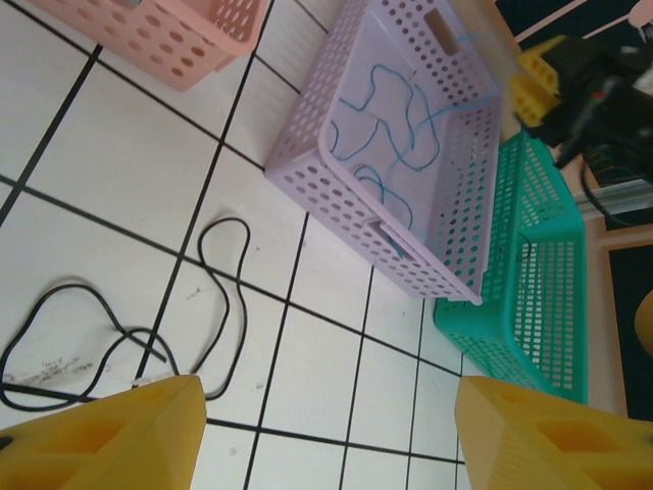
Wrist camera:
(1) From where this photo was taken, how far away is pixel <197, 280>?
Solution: Estimated at 0.287 m.
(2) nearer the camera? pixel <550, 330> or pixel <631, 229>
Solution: The closer one is pixel <550, 330>.
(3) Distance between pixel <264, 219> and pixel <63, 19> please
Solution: It's about 0.186 m.
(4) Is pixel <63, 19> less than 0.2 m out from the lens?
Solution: Nope
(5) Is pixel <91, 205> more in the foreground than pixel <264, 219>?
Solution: Yep
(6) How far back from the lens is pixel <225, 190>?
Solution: Roughly 0.316 m.
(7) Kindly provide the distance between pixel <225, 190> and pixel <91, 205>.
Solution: 0.098 m or so.
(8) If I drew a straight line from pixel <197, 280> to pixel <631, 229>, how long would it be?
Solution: I get 0.838 m.
